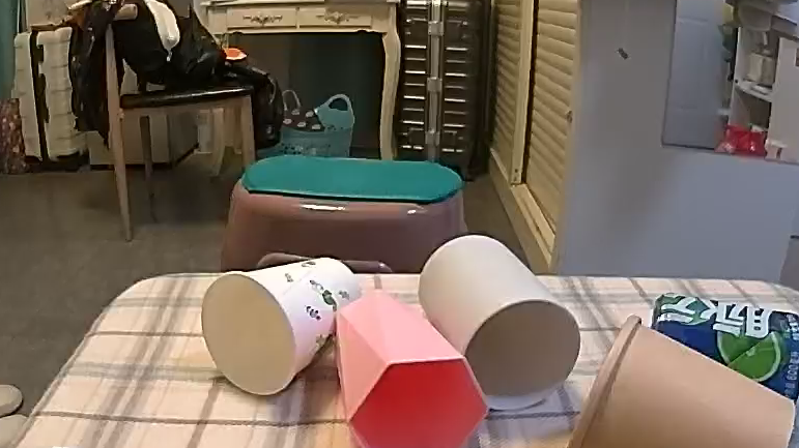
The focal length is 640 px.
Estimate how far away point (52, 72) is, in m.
2.408
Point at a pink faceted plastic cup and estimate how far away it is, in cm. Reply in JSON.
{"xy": [414, 401], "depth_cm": 28.8}
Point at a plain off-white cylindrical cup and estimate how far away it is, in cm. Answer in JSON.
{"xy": [483, 299], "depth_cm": 33.4}
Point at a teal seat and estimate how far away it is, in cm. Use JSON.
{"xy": [310, 178], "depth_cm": 89.2}
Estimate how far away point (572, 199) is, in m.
1.296
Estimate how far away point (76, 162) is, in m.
2.629
